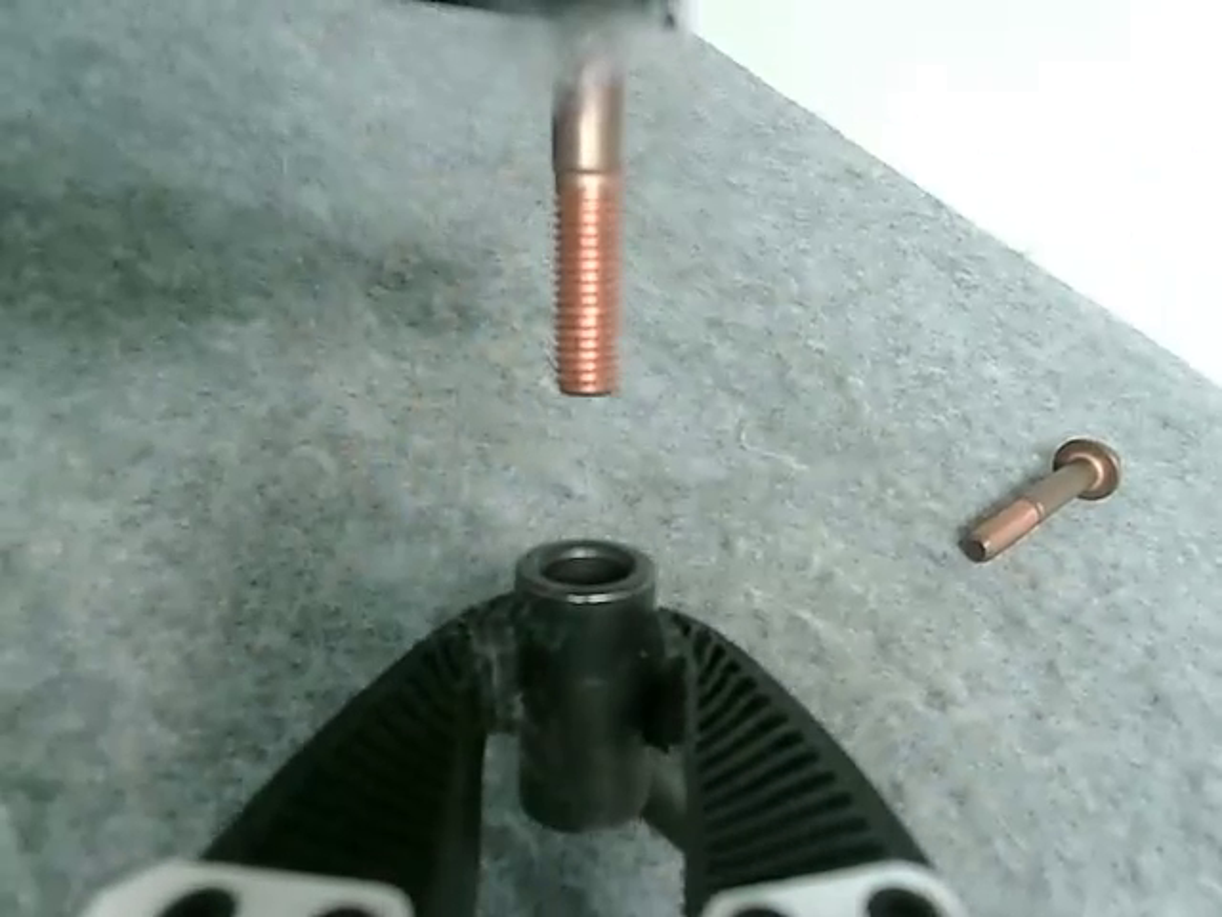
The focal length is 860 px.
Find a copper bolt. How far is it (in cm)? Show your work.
Position in the image: (587, 115)
Endpoints: (583, 394), (589, 62)
Size in pixels = √((589 - 583)² + (394 - 62)²) = 332 px
True size ≈ 4.3 cm
Distance = focal length × true size / size in pixels = 860 × 4.3 / 332 = 11.1 cm
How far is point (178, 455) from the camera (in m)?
0.190
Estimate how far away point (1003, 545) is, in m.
0.252
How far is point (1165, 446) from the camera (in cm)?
34.8
